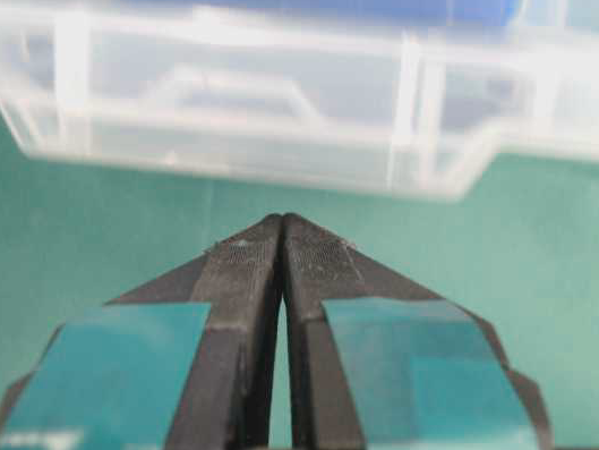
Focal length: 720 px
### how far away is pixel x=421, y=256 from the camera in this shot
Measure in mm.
About 309 millimeters.

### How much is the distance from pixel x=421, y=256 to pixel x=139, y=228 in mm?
It's about 122 millimeters.

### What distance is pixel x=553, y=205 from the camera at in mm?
Somewhere near 300 millimeters.

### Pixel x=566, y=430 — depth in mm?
About 326 millimeters from the camera.

